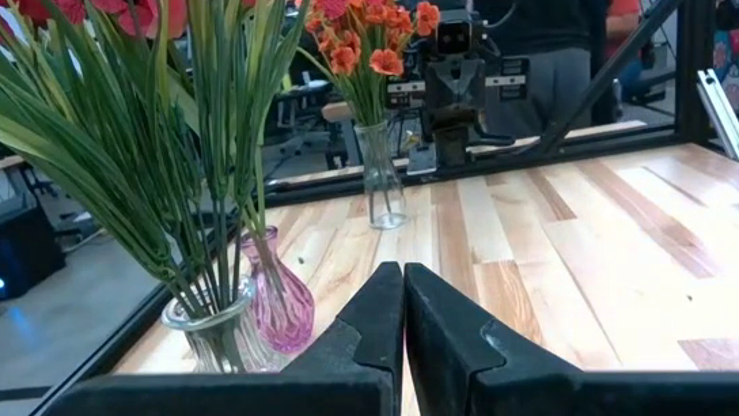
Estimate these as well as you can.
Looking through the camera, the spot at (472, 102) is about 0.553 m away.
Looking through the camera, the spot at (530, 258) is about 0.471 m away.
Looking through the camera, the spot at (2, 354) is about 2.313 m away.
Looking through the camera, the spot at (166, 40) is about 0.196 m away.
